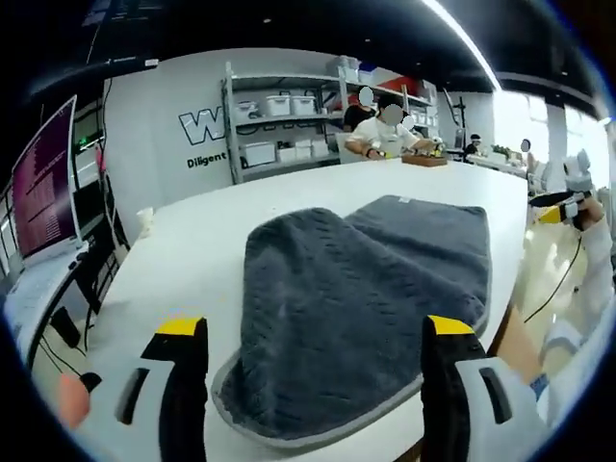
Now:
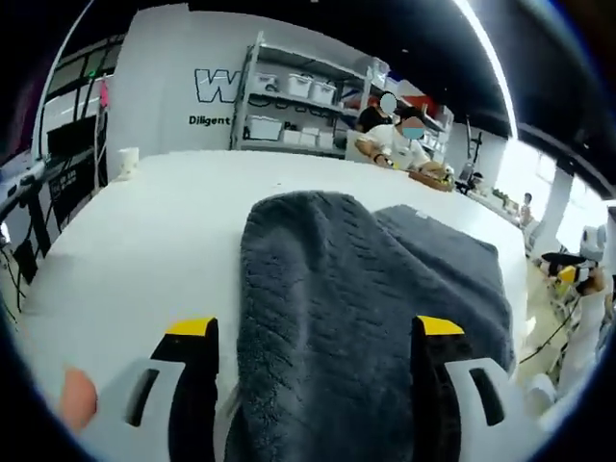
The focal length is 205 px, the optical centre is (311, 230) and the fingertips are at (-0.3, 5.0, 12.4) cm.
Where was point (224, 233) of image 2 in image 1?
[232, 259]
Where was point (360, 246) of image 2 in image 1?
[330, 245]
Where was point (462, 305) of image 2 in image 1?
[419, 274]
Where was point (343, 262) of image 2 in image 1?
[316, 260]
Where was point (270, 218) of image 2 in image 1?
[263, 240]
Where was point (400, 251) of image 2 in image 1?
[363, 241]
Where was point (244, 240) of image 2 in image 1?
[245, 261]
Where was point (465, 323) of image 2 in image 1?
[421, 290]
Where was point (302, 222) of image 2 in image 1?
[283, 238]
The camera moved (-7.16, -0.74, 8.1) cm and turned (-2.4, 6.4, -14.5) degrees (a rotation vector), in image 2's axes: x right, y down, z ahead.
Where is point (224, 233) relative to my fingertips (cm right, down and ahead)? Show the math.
In image 1: (232, 259)
Lens distortion: too large to triangulate
Depth by eye ≈ 26.0 cm
Right of the camera ≈ -11.8 cm
Down from the camera ≈ 0.4 cm
Offset = (right, down, depth) - fingertips = (-11.8, 0.4, 26.0) - (-0.3, 5.0, 12.4) = (-11.5, -4.6, 13.6) cm
Between the fingers? no
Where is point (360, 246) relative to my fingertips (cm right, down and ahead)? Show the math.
In image 1: (330, 245)
Lens distortion: small
With the camera's turn undone = (330, 245) rotated by (2.4, -6.4, 14.5) degrees = (304, 238)
Parallax in x = 304 - 360 = -56 px
Pixels from centre = 304 - 311 = -7 px
Depth = (focal length · move right - pixels from centre · move ahead) / parallax = (205 · (-7.16) - (-7) · 8.1) / (-56) = (-1467.8 - (-56.7)) / (-56) = -1411.1 / (-56) = 25.2 cm
Right of the camera = (x - centre x) · depth / focal length = (360 - 311) · 25.2 / 205 = 6.0 cm
Down from the camera = (y - centre y) · depth / focal length = (246 - 230) · 25.2 / 205 = 2.0 cm
Offset = (right, down, depth) - fingertips = (6.0, 2.0, 25.2) - (-0.3, 5.0, 12.4) = (6.3, -3.0, 12.8) cm
Between the fingers? no
